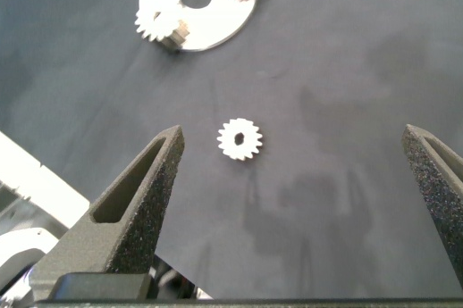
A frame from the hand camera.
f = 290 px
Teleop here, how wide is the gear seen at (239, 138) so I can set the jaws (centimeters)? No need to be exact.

About 4 cm across.

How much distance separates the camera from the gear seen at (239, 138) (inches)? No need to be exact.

12 in from the camera.

